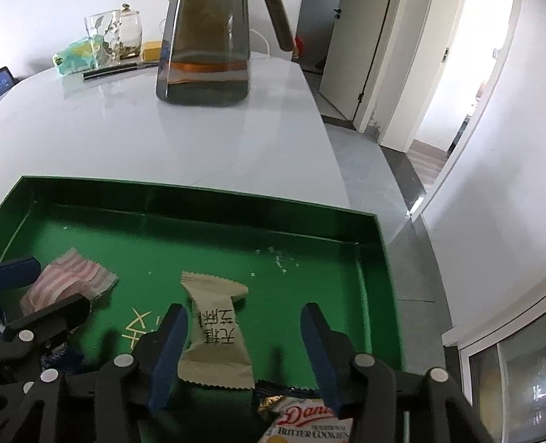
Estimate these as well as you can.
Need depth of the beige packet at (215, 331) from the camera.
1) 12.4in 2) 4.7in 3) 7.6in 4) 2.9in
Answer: 2) 4.7in
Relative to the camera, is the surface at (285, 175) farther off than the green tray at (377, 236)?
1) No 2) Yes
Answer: 2) Yes
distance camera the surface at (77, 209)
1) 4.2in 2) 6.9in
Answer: 2) 6.9in
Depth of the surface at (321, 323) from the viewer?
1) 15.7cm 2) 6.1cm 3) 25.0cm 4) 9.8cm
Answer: 4) 9.8cm
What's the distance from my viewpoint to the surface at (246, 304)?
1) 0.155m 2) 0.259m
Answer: 1) 0.155m
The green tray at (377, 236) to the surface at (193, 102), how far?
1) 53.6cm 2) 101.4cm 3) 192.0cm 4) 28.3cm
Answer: 4) 28.3cm
